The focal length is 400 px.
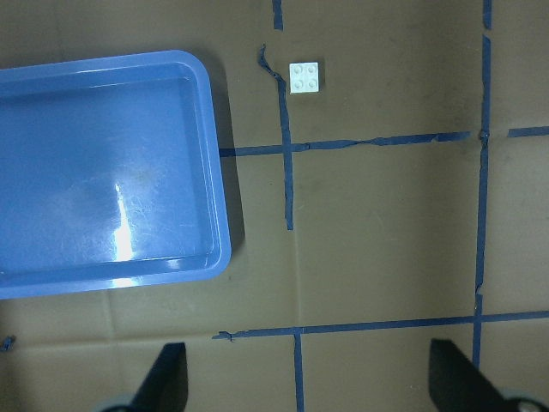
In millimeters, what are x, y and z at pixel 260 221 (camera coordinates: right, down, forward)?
(-20, 20, 500)

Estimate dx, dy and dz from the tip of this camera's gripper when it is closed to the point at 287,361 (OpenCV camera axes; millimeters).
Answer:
(4, 152, 378)

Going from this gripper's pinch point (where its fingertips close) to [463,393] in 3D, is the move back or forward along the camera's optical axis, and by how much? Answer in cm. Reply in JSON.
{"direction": "back", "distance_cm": 4.1}

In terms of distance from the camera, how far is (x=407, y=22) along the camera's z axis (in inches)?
17.86

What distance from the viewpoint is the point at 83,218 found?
49.9 centimetres

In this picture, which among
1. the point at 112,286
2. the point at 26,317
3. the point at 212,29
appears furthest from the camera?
the point at 26,317

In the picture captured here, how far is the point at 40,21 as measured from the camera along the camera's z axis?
456mm

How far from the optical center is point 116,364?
0.540 metres

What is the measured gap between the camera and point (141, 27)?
1.496ft

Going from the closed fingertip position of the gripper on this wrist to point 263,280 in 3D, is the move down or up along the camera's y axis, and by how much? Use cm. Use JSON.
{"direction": "down", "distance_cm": 3.8}

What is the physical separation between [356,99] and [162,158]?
0.796 ft

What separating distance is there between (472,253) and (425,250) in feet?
0.199

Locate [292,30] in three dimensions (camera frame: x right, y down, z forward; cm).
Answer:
(1.9, -20.1, 45.6)

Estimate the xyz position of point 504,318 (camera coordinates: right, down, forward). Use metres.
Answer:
(0.302, 0.149, 0.525)

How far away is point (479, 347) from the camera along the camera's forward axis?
0.533m

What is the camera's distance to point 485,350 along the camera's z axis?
53.4 centimetres

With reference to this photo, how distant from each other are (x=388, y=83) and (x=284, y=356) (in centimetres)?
37.2

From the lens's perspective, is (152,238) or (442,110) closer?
(442,110)

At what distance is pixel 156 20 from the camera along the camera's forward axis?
0.454 metres

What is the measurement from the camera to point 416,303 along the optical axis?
0.521 metres

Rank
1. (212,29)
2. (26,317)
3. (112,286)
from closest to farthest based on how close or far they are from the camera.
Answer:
(212,29), (112,286), (26,317)

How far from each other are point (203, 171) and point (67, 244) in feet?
0.656

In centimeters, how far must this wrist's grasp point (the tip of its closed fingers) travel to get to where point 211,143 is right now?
32.8

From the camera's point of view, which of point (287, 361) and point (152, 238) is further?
point (287, 361)

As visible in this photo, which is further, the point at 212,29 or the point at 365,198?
the point at 365,198

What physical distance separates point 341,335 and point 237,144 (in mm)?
284

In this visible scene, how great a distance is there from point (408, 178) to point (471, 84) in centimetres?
12.9
